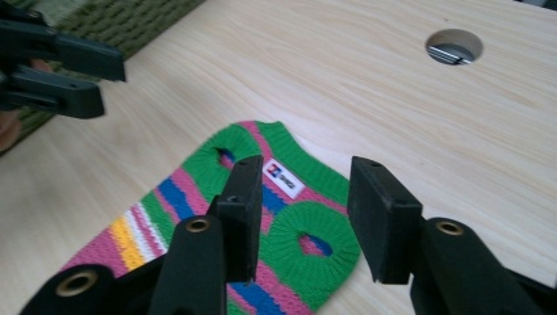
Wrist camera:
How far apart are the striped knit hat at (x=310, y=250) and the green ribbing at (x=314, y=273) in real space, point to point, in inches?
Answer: I get 0.7 in.
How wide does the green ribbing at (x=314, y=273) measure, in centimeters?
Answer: It's about 6.4 cm across.
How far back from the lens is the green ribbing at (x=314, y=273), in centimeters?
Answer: Its depth is about 18.9 cm.
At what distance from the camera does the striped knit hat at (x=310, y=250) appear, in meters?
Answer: Close to 0.205 m.
